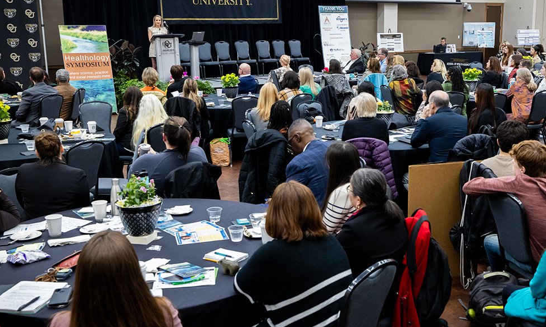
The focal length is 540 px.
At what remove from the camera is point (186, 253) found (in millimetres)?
2695

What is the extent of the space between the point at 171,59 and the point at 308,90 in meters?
4.16

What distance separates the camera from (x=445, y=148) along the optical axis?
503 cm

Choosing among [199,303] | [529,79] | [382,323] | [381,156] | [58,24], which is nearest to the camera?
[199,303]

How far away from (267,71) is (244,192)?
10.9 metres

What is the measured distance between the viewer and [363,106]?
16.2 feet

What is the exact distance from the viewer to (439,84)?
20.6ft

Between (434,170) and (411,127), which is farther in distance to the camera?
(411,127)

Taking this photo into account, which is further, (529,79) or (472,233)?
(529,79)

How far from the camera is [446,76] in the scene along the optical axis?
30.7 feet

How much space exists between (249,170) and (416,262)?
7.15 feet

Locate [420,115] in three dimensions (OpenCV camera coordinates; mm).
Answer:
(1733, -567, 6231)

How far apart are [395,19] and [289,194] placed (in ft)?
52.9

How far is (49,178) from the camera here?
11.6ft

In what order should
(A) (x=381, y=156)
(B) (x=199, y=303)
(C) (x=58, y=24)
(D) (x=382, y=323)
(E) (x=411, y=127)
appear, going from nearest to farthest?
1. (B) (x=199, y=303)
2. (D) (x=382, y=323)
3. (A) (x=381, y=156)
4. (E) (x=411, y=127)
5. (C) (x=58, y=24)

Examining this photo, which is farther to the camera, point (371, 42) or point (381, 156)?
point (371, 42)

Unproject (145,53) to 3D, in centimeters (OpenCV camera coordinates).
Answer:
(-312, -272, 1320)

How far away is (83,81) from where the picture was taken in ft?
35.0

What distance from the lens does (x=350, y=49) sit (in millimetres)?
15487

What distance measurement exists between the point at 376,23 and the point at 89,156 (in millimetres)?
14067

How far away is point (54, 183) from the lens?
3526 millimetres

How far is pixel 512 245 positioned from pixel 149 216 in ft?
6.95

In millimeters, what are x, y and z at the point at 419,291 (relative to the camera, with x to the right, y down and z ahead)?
(747, 653, 2726)
